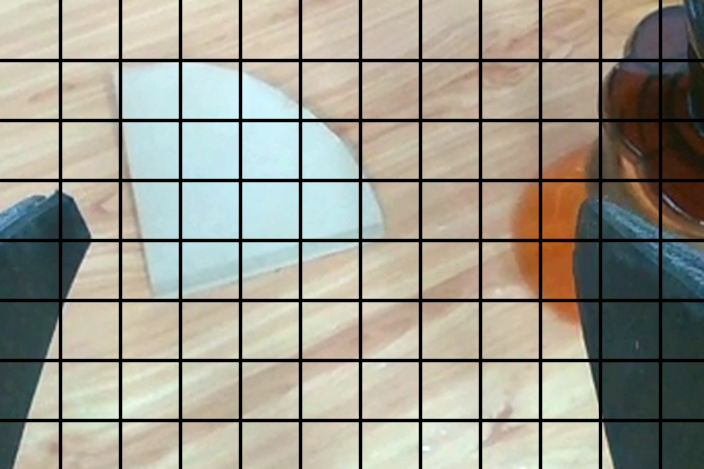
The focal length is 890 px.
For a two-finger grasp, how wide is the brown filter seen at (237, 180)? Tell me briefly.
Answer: Approximately 10.6 cm.
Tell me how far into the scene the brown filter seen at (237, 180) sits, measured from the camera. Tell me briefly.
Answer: The brown filter seen at (237, 180) sits about 42.8 cm away.
